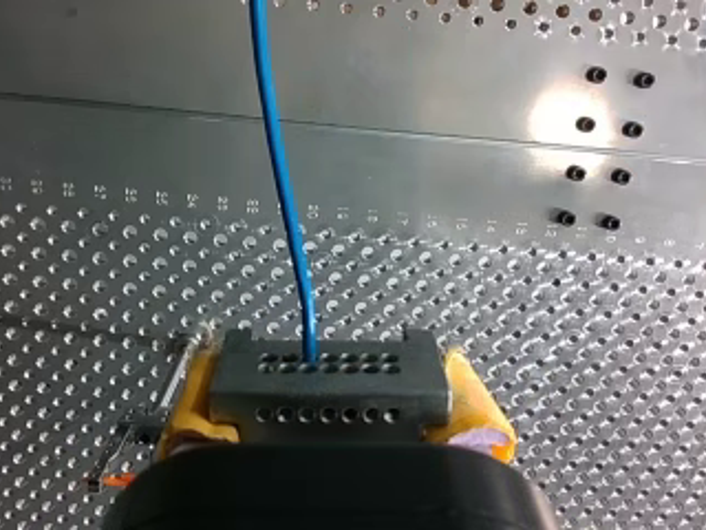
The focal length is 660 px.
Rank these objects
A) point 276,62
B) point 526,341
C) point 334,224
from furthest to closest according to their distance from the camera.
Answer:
point 526,341, point 334,224, point 276,62

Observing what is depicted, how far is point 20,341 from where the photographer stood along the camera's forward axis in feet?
1.49

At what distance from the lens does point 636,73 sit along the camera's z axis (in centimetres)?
42.6

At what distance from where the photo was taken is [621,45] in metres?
0.42

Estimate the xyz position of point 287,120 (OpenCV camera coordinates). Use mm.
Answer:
(-41, -92, 423)

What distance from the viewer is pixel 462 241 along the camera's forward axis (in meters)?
0.45

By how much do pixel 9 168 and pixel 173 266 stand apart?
0.391 feet

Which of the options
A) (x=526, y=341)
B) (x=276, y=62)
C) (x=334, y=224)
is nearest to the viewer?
(x=276, y=62)

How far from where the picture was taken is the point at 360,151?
0.43 metres

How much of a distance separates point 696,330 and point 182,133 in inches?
14.80

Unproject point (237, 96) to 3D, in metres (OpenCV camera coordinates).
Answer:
(-0.072, -0.105, 0.415)

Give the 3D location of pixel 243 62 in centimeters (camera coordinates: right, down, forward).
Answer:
(-6.7, -12.4, 41.0)

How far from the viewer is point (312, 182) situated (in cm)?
43.4

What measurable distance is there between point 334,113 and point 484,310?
0.555 ft

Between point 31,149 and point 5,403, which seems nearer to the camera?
point 31,149

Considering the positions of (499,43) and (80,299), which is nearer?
(499,43)

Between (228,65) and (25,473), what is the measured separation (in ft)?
1.09

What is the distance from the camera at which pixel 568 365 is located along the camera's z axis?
1.587 ft

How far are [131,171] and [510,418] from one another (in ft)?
1.04

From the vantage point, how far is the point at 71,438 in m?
0.48

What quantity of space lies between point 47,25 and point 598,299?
0.40 meters

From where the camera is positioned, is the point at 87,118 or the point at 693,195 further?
the point at 693,195

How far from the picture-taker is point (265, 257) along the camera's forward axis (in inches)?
17.68
